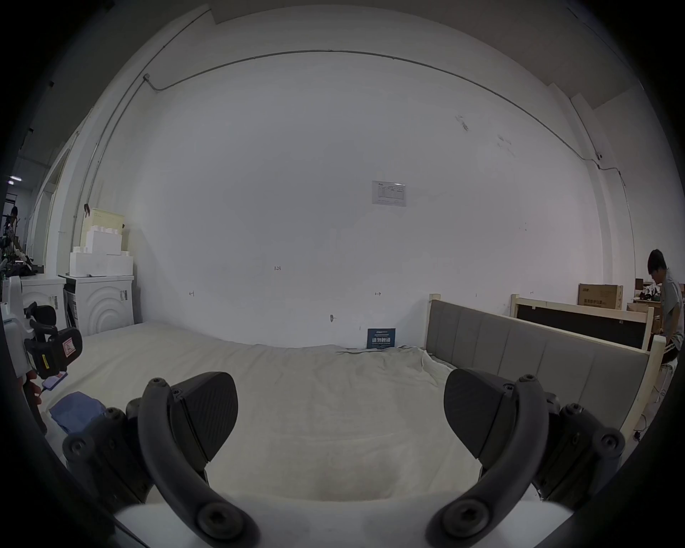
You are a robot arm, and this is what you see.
For the surface at (x=505, y=308) versus the surface at (x=261, y=376), closer to the camera is the surface at (x=261, y=376).
Relative to the camera, the surface at (x=430, y=115) sits at a depth of one hundred twenty-four centimetres.
In this image, the depth of the surface at (x=415, y=387) is roughly sixty-six centimetres.
Measured from the camera, the surface at (x=508, y=193) is one hundred twenty-seven centimetres away.
The vector from the surface at (x=415, y=387) to the surface at (x=261, y=376) has a length of sixty-one centimetres.
From where the picture was taken, the surface at (x=371, y=117) is about one hundred twenty-one centimetres away.
From the lens, the surface at (x=311, y=222) is about one hundred nineteen centimetres away.
